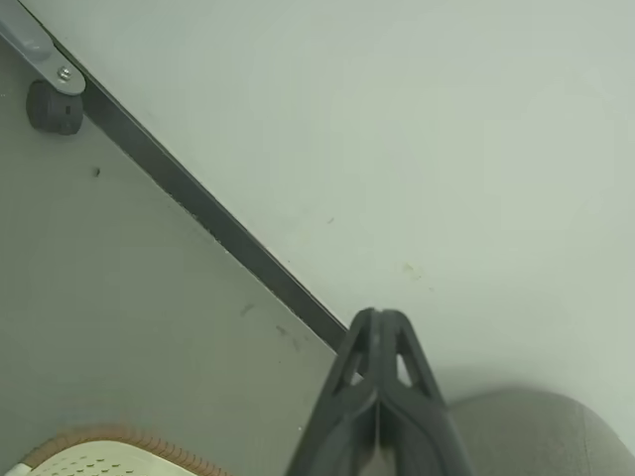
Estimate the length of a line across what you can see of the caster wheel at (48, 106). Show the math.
Real size ≈ 5.9 cm
Edge pixels: (26, 101), (83, 116)
Size in the image = √((83 − 26)² + (116 − 101)²) = 59 px
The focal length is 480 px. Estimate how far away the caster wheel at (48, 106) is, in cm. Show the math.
Distance = focal length × real size / size in the image = 480 × 5.9 / 59 = 48.0 cm
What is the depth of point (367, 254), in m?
0.65
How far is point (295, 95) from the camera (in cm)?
52.0
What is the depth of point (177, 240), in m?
0.61
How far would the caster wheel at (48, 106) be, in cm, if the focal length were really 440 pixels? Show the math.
Distance = focal length × real size / size in the image = 440 × 5.9 / 59 = 44.0 cm
